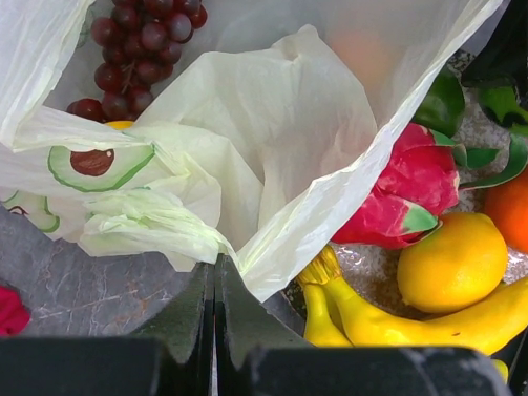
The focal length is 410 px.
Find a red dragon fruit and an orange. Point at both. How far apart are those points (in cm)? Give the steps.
Red dragon fruit: at (416, 188), depth ≈ 25.7 cm
Orange: at (519, 204), depth ≈ 30.9 cm
Offset in the image plane ≈ 10.4 cm
Depth offset = 30.9 - 25.7 = 5.2 cm
Total distance = sqrt(offset in the image plane^2 + depth offset^2) = sqrt(10.4^2 + 5.2^2) = 11.6 cm
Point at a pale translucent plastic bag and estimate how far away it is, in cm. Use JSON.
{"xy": [261, 148], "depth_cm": 26.1}
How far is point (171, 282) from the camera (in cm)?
34.6
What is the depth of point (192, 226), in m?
0.148
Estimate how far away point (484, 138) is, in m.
0.344
